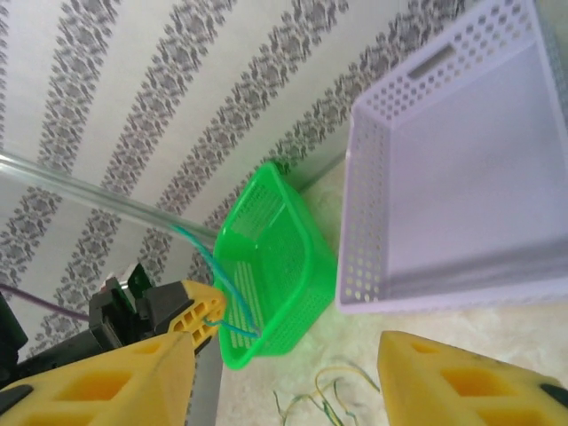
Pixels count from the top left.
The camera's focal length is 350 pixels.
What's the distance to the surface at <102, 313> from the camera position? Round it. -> Depth: 0.26 m.
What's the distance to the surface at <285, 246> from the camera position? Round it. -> Depth: 0.73 m.
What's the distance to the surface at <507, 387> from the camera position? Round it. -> Depth: 0.06 m.
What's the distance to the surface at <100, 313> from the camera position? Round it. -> Depth: 0.26 m.
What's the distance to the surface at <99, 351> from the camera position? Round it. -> Depth: 0.26 m.
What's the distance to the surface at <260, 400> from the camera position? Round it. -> Depth: 0.62 m.
